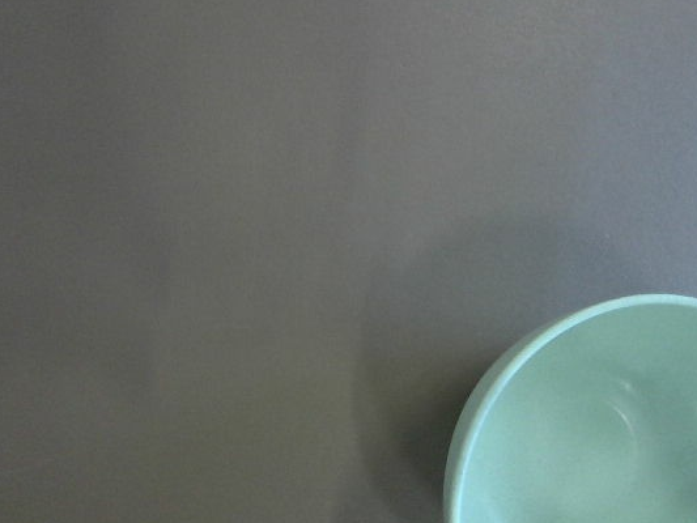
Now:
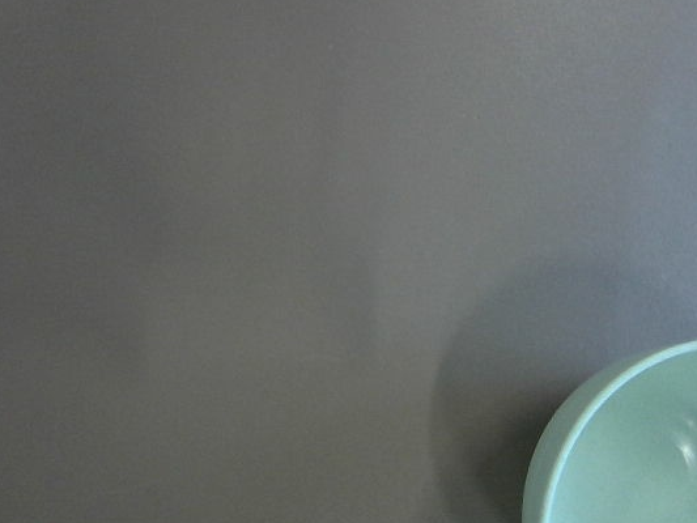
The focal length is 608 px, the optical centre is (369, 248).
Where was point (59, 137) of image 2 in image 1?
out of view
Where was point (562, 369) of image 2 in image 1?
[499, 334]
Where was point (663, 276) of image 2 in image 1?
[608, 234]
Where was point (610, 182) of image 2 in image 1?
[549, 134]
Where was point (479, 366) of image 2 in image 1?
[407, 332]
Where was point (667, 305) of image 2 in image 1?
[612, 265]
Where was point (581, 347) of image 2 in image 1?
[519, 310]
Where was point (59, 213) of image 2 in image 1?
out of view
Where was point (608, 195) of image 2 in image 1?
[547, 148]
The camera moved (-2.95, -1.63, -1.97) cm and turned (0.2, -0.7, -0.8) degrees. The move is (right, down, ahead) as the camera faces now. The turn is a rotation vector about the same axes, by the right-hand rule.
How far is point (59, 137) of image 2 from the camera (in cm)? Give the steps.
Match in image 1: out of view, so can't triangulate
Depth ≈ 23.7 cm
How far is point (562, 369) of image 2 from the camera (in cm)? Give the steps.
Match in image 1: (499, 334)
Lens distortion: small
Corrected for the turn = (499, 334) rotated by (-0.2, 0.7, 0.8) degrees = (506, 338)
Disparity in x = 506 - 562 = -56 px
Pixels from centre = 506 - 369 = 137 px
Depth = (focal length * move right - pixels from centre * move ahead) / disparity = (608 * (-2.95) - 137 * (-1.97)) / (-56) = (-1793.6 - (-269.89)) / (-56) = -1523.71 / (-56) = 27.2 cm
